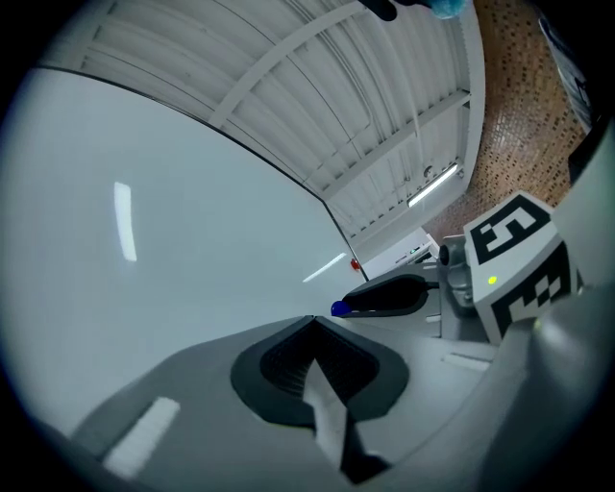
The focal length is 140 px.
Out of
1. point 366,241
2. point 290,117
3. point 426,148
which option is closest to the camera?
point 290,117

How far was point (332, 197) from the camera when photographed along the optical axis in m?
1.855

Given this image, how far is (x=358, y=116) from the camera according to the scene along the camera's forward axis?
1.210 metres

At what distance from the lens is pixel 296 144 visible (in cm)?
132.5

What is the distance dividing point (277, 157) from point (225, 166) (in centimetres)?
144.4

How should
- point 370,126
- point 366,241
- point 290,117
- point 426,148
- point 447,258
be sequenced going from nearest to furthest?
point 447,258 < point 290,117 < point 370,126 < point 426,148 < point 366,241

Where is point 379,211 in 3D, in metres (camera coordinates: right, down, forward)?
(1.333, -0.662, 2.705)

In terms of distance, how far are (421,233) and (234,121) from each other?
18.992 ft

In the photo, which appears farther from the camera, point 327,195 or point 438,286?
point 327,195

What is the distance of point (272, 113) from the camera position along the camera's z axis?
1.011 metres

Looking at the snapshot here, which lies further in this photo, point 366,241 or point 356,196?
point 366,241

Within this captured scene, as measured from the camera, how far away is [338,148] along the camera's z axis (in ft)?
4.862

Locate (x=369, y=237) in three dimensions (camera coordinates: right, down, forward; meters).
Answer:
(1.263, -0.161, 3.069)

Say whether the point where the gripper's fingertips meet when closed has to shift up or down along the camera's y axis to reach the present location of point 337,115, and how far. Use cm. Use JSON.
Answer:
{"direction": "up", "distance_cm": 135.9}

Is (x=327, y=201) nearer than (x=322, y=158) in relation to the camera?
No

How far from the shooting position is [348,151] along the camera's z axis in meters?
1.540

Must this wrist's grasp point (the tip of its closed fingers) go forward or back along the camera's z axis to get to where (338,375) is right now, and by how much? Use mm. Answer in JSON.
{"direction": "back", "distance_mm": 36}

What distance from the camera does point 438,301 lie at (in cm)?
9.0

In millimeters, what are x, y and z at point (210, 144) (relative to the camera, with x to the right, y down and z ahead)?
(-181, -181, 199)

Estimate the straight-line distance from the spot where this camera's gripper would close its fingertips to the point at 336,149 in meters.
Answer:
1.819

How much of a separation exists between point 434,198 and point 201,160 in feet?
12.378

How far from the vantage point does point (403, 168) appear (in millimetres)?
1940

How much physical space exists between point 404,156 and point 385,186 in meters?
0.576

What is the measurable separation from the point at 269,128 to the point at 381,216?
261.1cm

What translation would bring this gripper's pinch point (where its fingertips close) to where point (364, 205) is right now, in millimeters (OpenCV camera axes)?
(913, -753, 2303)

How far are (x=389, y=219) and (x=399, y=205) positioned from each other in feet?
1.203

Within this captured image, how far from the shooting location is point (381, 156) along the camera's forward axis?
151.4 cm
